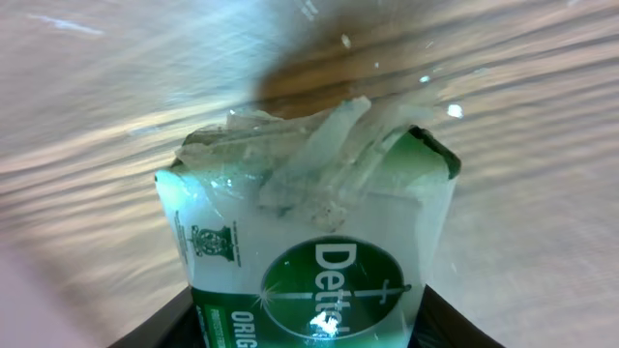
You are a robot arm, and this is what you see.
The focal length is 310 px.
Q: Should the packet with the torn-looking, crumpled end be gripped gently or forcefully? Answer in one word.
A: Gently
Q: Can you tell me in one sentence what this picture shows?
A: A green-and-white Dettol packet with a crumpled end is held between dark gripper fingers above a shiny, streaked brownish-grey surface.
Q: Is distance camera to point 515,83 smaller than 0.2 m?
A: Yep.
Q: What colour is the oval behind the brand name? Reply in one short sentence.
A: The oval is dark green.
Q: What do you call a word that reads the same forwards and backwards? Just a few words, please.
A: A palindrome
